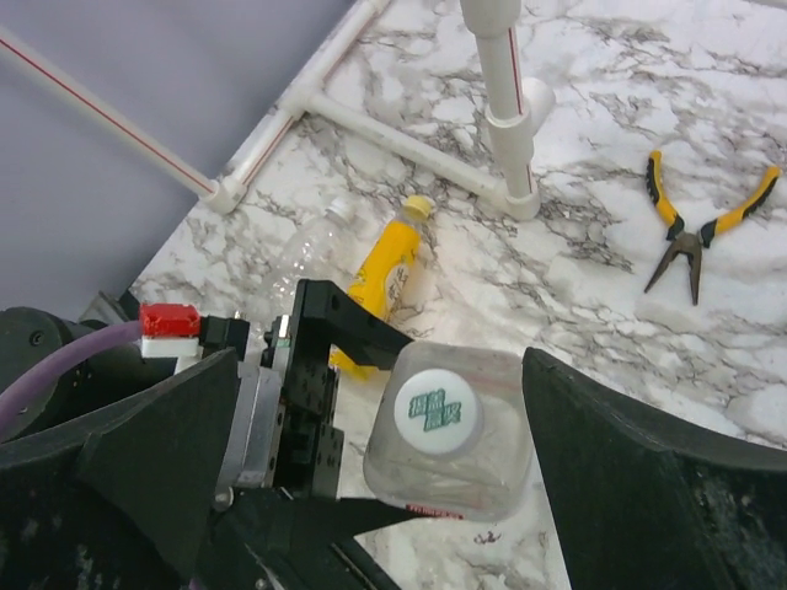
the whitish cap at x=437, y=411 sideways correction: 2.0 centimeters to the right
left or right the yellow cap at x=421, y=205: right
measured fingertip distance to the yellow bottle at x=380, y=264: 35.0 centimeters
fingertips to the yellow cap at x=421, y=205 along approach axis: 34.8 centimeters
